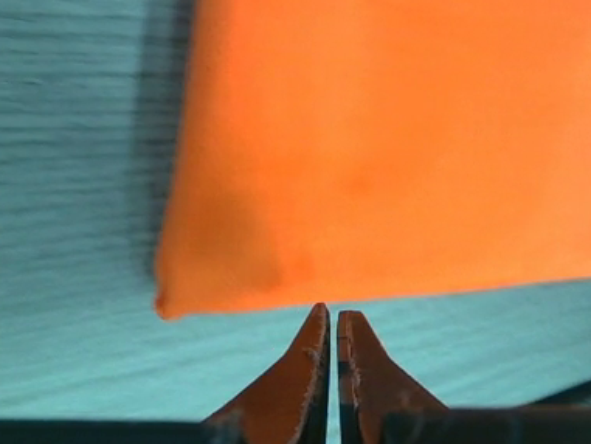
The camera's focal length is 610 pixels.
Query: What's the z-distance of the surface at <449, 194> from the camera? Answer in a sentence.
Result: It's 7.3 inches away.
Query: What's the distance to the surface at <152, 179> from the camera position? Answer in a sentence.
Result: The surface at <152, 179> sits about 5.7 inches away.
Query: What's the camera's distance to the surface at <323, 233>? Tell me briefly.
Result: 6.6 inches, roughly.
Query: Give me the range from the camera to the surface at <222, 17>. Tell me briefly.
Result: About 5.2 inches.
